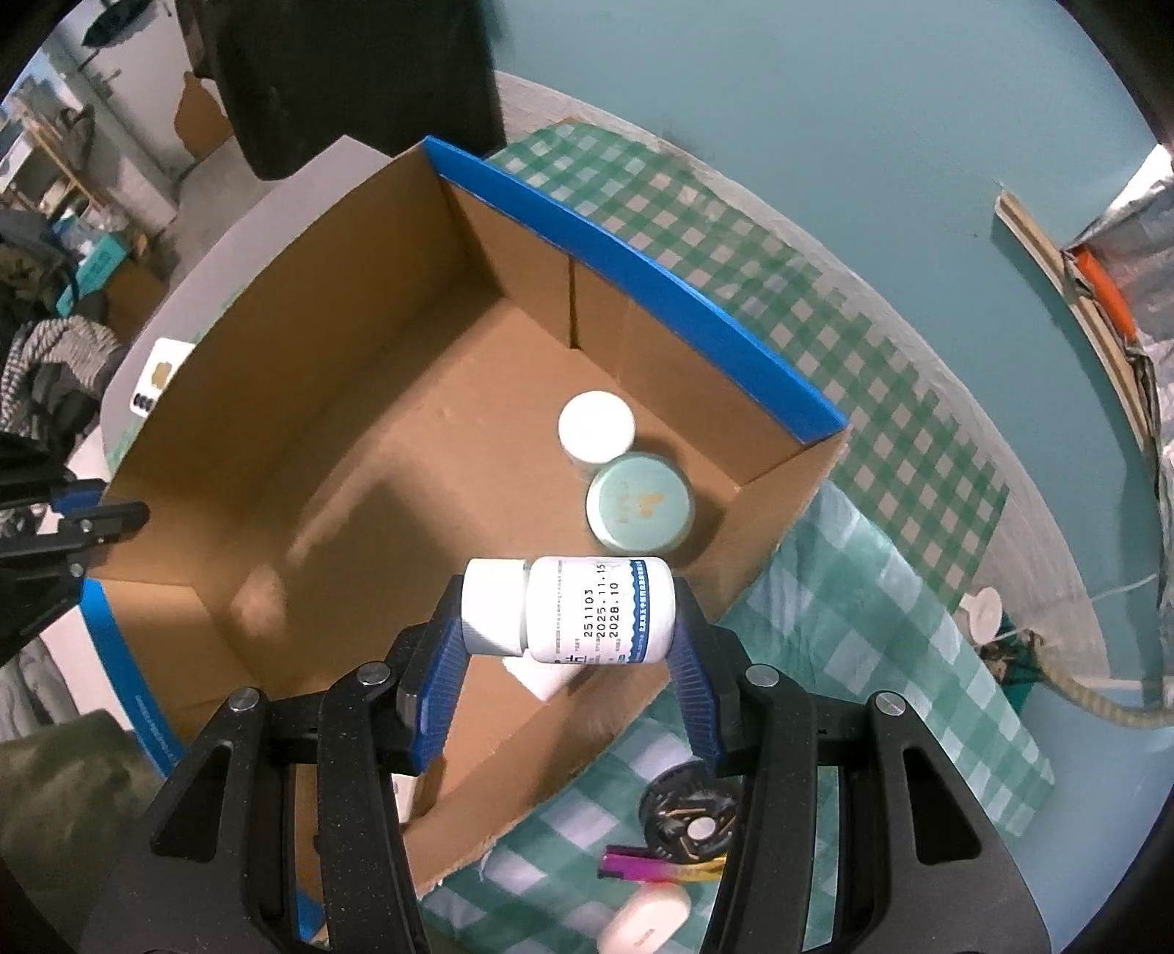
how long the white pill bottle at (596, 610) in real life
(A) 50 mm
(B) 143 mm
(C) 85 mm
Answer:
(A) 50 mm
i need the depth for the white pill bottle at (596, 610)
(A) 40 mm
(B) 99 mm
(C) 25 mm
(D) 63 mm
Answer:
(B) 99 mm
